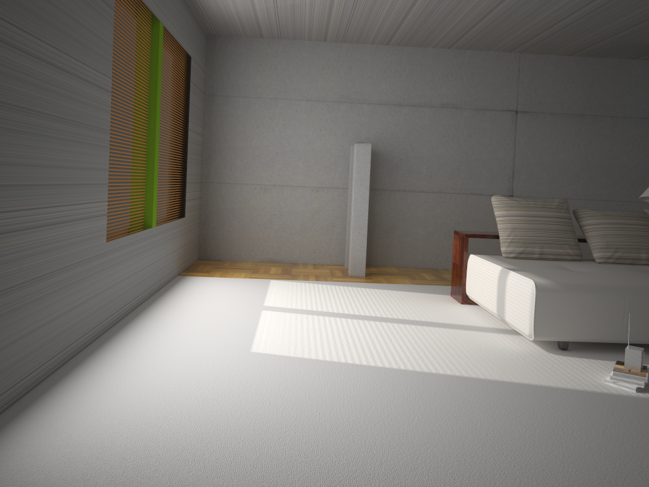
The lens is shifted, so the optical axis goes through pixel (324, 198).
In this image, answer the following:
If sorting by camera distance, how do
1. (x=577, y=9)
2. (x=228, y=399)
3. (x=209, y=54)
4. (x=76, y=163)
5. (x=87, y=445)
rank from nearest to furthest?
(x=87, y=445) → (x=228, y=399) → (x=76, y=163) → (x=577, y=9) → (x=209, y=54)

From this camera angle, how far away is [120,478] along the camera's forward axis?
215 cm

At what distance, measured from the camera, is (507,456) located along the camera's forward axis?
8.09 ft

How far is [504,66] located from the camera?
26.3 ft

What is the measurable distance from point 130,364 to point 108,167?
140 cm

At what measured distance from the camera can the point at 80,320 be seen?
141 inches

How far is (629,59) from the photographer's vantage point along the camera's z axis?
26.6 feet

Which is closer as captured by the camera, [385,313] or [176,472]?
[176,472]

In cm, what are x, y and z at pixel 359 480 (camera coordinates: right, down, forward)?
(14, 111, 221)

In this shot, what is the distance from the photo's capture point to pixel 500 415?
2912mm

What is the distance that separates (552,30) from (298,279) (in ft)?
14.2

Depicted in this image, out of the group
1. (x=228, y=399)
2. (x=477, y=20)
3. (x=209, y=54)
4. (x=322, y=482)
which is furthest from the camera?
(x=209, y=54)

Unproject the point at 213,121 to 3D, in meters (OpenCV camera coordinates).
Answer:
(-1.55, -1.08, 7.86)

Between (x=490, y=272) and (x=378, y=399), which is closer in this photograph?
(x=378, y=399)

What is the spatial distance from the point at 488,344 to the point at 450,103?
452cm

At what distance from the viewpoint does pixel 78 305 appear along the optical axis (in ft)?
11.6

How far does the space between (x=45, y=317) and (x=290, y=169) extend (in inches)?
199

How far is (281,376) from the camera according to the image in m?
3.34

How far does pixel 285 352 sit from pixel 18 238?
1846mm

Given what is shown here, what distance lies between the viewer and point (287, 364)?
3.57m

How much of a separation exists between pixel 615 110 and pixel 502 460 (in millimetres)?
7075

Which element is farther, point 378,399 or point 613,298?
point 613,298

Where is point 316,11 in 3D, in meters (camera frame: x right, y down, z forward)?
(-0.09, -2.17, 6.49)
